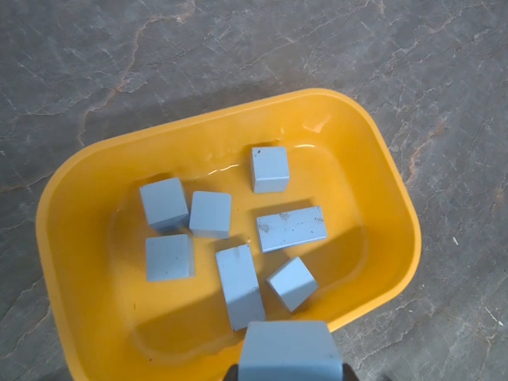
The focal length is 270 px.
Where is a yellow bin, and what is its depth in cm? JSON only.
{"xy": [151, 343], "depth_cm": 21.4}
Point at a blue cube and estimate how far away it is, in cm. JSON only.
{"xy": [268, 158], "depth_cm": 23.5}
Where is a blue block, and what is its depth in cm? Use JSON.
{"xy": [290, 368], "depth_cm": 8.0}
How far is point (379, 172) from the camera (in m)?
0.232
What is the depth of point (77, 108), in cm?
24.5
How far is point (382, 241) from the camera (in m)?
0.249
